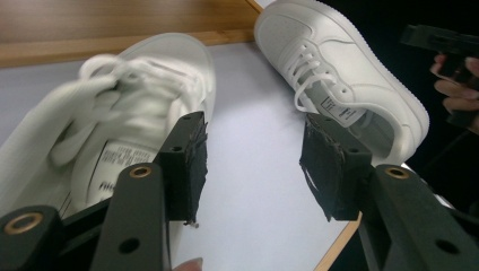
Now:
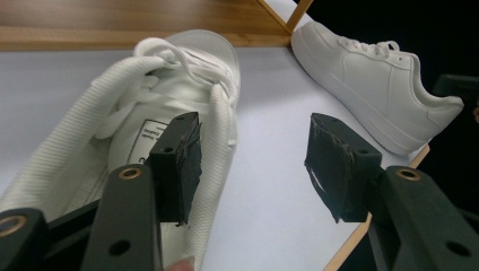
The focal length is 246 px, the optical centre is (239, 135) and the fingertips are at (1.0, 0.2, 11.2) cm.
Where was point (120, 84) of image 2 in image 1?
[60, 111]
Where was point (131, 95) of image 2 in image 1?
[84, 118]
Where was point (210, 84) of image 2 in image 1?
[174, 96]
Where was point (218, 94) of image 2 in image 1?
[175, 110]
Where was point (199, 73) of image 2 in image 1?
[162, 86]
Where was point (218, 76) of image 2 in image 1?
[180, 88]
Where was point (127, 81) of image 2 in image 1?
[69, 107]
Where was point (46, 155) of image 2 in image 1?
out of view
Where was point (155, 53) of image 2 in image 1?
[104, 72]
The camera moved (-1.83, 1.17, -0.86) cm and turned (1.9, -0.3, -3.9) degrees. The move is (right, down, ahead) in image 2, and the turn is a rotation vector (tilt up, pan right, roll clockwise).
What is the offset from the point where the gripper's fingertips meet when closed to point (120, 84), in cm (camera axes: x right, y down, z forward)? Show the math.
In image 1: (60, 111)
Lens distortion: small
Without the rotation = (60, 111) rotated by (-1.9, 0.3, 3.9) degrees = (64, 107)
Disparity in x = 64 - 120 = -56 px
Pixels from centre = 64 - 239 = -175 px
Depth = (focal length * move right - pixels from centre * move ahead) / disparity = (246 * (-1.83) - (-175) * (-0.86)) / (-56) = (-450.18 - 150.5) / (-56) = -600.68 / (-56) = 10.7 cm
Right of the camera = (x - centre x) * depth / focal length = (120 - 239) * 10.7 / 246 = -5.2 cm
Down from the camera = (y - centre y) * depth / focal length = (84 - 135) * 10.7 / 246 = -2.2 cm
Offset = (right, down, depth) - fingertips = (-5.2, -2.2, 10.7) - (1.0, 0.2, 11.2) = (-6.2, -2.4, -0.5) cm
Between the fingers? no
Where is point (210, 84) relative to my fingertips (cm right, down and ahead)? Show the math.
In image 1: (174, 96)
Lens distortion: small
Without the rotation = (174, 96) rotated by (-1.9, 0.3, 3.9) degrees = (178, 100)
Disparity in x = 178 - 210 = -32 px
Pixels from centre = 178 - 239 = -61 px
Depth = (focal length * move right - pixels from centre * move ahead) / disparity = (246 * (-1.83) - (-61) * (-0.86)) / (-32) = (-450.18 - 52.46) / (-32) = -502.64 / (-32) = 15.7 cm
Right of the camera = (x - centre x) * depth / focal length = (210 - 239) * 15.7 / 246 = -1.9 cm
Down from the camera = (y - centre y) * depth / focal length = (84 - 135) * 15.7 / 246 = -3.3 cm
Offset = (right, down, depth) - fingertips = (-1.9, -3.3, 15.7) - (1.0, 0.2, 11.2) = (-2.9, -3.5, 4.5) cm
Between the fingers? no
